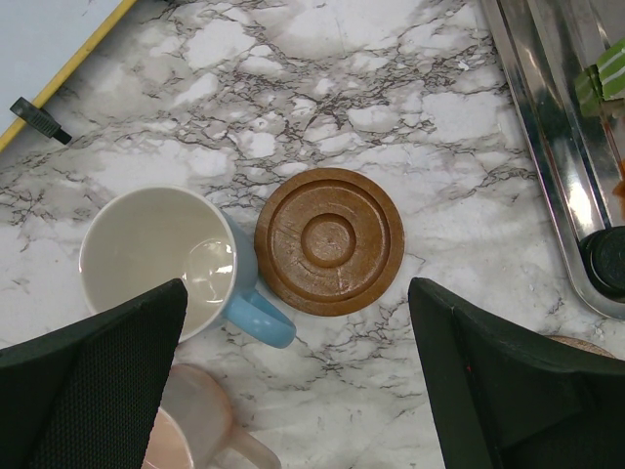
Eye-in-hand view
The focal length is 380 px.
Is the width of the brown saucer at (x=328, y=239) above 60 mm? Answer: Yes.
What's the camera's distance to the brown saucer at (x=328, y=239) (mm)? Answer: 284 mm.
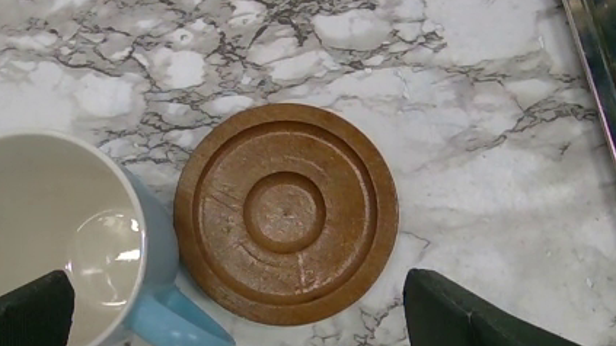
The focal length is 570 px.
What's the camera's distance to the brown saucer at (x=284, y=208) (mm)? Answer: 283 mm.
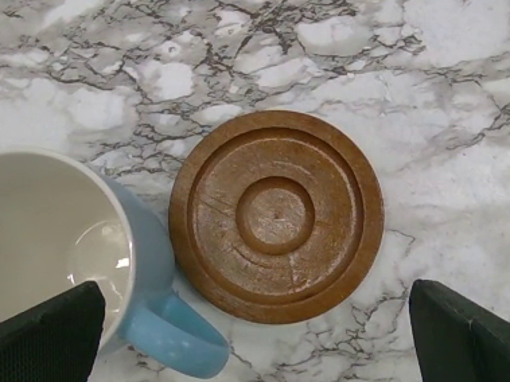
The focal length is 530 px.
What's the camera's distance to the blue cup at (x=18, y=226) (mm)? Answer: 230 mm.
